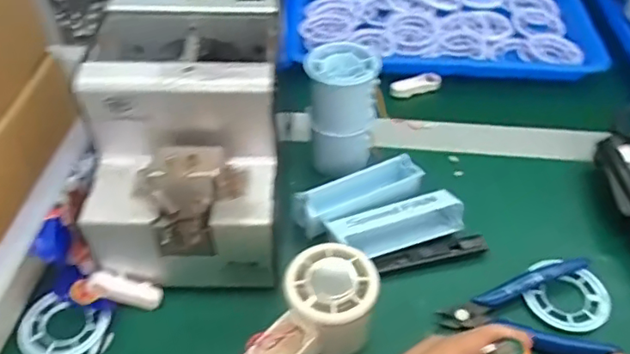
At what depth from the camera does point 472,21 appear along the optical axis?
2.159 ft

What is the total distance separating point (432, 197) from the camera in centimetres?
45.0

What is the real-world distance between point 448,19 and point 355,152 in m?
0.268

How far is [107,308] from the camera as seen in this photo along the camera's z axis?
0.406 meters

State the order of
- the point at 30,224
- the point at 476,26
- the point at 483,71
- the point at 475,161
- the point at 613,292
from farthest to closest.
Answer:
the point at 476,26, the point at 483,71, the point at 475,161, the point at 613,292, the point at 30,224

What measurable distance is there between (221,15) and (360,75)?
4.42 inches

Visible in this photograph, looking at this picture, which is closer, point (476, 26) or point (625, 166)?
point (625, 166)

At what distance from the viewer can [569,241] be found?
0.473 metres

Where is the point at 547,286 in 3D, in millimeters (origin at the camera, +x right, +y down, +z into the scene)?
(171, 81, 425)

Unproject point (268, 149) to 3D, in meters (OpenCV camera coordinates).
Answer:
(-0.032, -0.019, 0.396)

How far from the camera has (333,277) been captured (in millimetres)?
361

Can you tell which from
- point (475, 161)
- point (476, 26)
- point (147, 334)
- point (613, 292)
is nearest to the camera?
point (147, 334)

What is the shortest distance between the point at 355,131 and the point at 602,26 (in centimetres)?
36.8

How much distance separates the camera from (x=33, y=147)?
41.4cm

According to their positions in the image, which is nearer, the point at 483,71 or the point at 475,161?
the point at 475,161

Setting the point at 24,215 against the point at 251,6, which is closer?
the point at 24,215

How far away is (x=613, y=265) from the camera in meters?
0.444

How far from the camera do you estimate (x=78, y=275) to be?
0.408m

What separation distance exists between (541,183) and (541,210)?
22 millimetres

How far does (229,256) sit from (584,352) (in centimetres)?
24.3

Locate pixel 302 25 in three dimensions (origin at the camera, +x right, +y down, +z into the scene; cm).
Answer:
(-1.5, -17.2, 65.4)

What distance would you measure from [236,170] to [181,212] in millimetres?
46

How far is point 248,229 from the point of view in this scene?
14.60 inches
